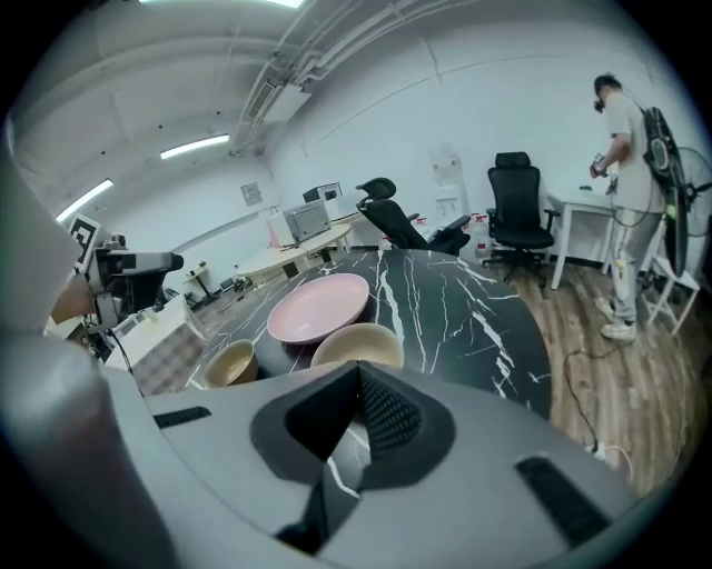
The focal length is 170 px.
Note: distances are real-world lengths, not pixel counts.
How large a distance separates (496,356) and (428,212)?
2086mm

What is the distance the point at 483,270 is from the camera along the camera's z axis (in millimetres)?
352

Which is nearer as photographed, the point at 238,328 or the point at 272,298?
the point at 238,328

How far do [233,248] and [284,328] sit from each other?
451.7 cm

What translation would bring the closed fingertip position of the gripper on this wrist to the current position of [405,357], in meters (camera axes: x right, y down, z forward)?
(0.075, 0.058, 0.123)

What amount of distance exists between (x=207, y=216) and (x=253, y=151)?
6.730ft

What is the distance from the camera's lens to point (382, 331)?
22.4 cm

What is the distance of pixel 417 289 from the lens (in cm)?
36.7

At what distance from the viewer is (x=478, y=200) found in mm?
1468

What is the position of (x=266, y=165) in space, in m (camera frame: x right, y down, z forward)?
(-2.485, -3.152, 3.662)

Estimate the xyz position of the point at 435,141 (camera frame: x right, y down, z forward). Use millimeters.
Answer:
(833, -1525, 1419)

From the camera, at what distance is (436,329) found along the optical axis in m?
0.26

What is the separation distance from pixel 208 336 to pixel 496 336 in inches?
121.69

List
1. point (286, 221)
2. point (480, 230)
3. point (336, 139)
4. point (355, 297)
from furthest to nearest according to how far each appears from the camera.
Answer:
point (336, 139) → point (480, 230) → point (286, 221) → point (355, 297)

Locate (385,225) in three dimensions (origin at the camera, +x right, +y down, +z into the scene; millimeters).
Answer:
(189, -403, 1149)

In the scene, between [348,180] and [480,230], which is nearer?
[480,230]

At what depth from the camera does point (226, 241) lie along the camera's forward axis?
346.4 centimetres

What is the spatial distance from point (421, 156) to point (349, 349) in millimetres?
2188

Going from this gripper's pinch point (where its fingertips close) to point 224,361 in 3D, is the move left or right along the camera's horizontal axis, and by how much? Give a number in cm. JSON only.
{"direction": "left", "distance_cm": 26.1}

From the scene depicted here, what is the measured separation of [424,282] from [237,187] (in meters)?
4.93

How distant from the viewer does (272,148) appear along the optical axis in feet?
10.59

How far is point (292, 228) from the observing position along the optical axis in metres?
1.15

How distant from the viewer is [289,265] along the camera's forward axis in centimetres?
115.0

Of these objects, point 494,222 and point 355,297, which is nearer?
point 355,297

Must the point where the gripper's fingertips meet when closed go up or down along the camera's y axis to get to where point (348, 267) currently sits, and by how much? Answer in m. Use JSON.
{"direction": "up", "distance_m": 0.106}

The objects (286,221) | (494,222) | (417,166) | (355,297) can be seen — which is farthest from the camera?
(417,166)

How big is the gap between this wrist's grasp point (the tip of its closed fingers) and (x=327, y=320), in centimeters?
25.4
